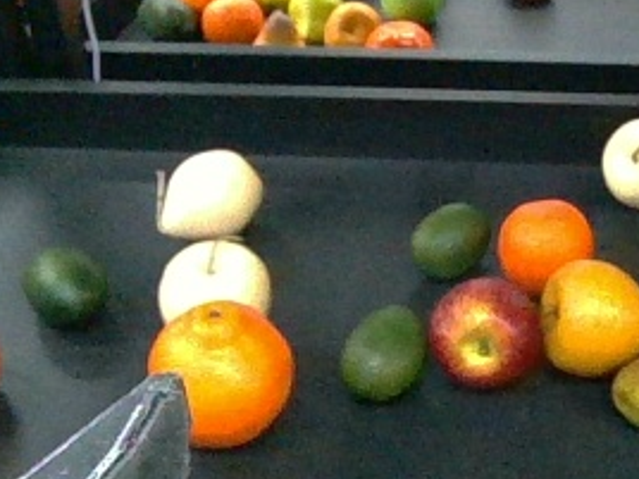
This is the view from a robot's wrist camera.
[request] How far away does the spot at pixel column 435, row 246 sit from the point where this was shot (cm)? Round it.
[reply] I'd say 80 centimetres.
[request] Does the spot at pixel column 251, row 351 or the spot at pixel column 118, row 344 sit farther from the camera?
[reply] The spot at pixel column 118, row 344 is the more distant one.
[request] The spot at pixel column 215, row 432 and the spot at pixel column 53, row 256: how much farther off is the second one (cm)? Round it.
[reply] About 16 centimetres further away.
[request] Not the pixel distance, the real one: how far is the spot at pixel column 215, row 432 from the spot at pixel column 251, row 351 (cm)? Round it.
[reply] roughly 6 centimetres
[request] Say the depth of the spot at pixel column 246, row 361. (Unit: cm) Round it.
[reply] It's 65 centimetres away.
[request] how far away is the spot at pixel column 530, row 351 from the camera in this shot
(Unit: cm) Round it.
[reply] Roughly 68 centimetres from the viewpoint.
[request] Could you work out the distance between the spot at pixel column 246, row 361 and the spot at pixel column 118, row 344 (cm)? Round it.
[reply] Estimated: 19 centimetres.
